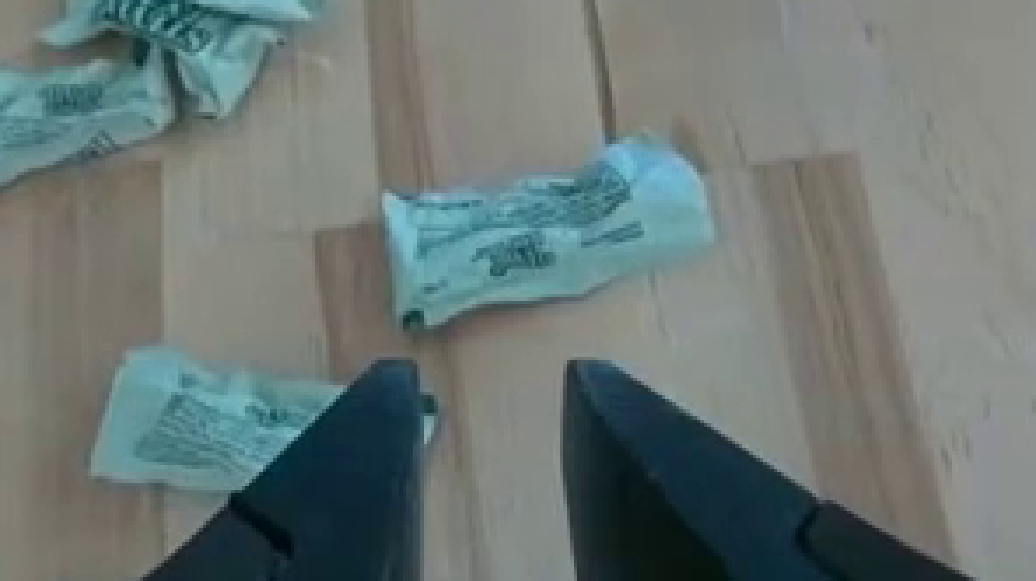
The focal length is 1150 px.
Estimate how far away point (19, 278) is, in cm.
22.5
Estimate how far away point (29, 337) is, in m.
0.221
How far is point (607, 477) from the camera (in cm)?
8.7
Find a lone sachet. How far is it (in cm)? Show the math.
Position in the image: (544, 232)
Opposite edges: (390, 268), (710, 191)
Size in pixels = sqrt((710 - 390)^2 + (268 - 191)^2) = 329 px
Real size ≈ 5.8 cm
Depth = focal length * real size / size in pixels = 1150 * 5.8 / 329 = 20.3 cm
